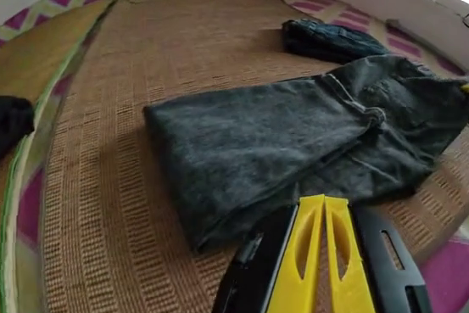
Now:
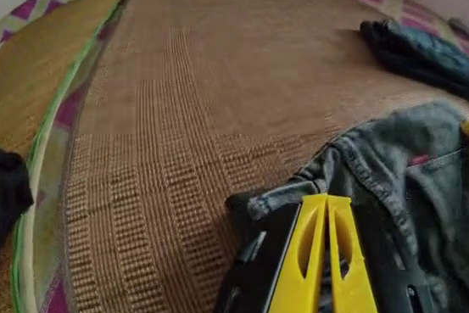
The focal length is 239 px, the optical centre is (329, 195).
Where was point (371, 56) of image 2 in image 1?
[280, 44]
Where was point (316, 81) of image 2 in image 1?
[225, 60]
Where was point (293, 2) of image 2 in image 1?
[234, 13]
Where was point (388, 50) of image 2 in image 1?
[291, 38]
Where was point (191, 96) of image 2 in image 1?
[141, 72]
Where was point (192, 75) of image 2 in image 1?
[144, 61]
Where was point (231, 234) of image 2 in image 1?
[143, 130]
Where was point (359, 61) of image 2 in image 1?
[267, 48]
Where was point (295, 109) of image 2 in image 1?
[203, 75]
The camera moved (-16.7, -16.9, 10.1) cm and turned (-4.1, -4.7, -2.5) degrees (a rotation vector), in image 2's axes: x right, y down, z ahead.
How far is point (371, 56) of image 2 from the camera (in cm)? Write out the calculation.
In image 1: (280, 44)
Lens distortion: too large to triangulate
Estimated depth ≈ 47.7 cm
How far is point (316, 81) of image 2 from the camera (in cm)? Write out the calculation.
In image 1: (225, 60)
Lens distortion: too large to triangulate
Estimated depth ≈ 37.0 cm
